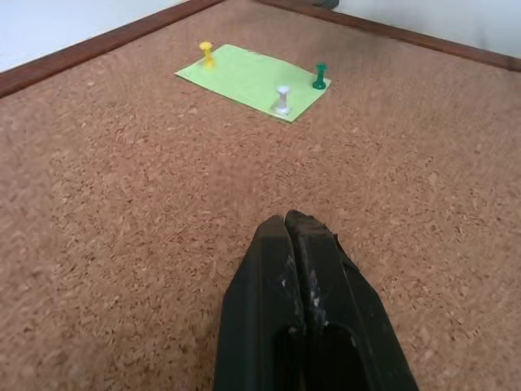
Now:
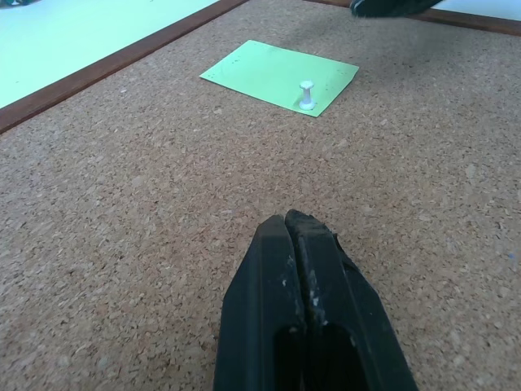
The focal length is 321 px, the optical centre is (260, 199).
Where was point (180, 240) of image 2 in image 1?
[156, 241]
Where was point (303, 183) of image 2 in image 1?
[280, 186]
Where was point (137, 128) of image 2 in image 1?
[107, 123]
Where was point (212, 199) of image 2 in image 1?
[190, 200]
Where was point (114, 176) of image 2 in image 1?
[82, 172]
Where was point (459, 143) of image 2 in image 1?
[422, 153]
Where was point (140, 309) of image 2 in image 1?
[115, 313]
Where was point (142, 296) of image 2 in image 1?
[116, 299]
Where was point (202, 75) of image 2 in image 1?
[176, 73]
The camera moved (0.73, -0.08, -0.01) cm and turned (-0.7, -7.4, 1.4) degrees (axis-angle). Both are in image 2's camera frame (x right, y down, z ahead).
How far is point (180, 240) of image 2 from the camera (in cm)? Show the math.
Match in image 1: (156, 241)
Lens distortion: small
Without the rotation = (156, 241) rotated by (0.7, 7.4, -1.4) degrees = (201, 238)
Disparity in x = 201 − 180 = 21 px
Pixels from centre = 201 − 260 = -59 px
Depth = (focal length × move right − pixels from centre × move ahead) ÷ disparity = (321 × 0.73 − (-59) × (-0.01)) ÷ 21 = (234.33 − 0.59) ÷ 21 = 233.74 ÷ 21 = 11.1 cm
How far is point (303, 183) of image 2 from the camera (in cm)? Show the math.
Match in image 1: (280, 186)
Lens distortion: small
Without the rotation = (280, 186) rotated by (0.7, 7.4, -1.4) degrees = (322, 181)
Disparity in x = 322 − 303 = 19 px
Pixels from centre = 322 − 260 = 62 px
Depth = (focal length × move right − pixels from centre × move ahead) ÷ disparity = (321 × 0.73 − 62 × (-0.01)) ÷ 19 = (234.33 − (-0.62)) ÷ 19 = 234.95 ÷ 19 = 12.4 cm
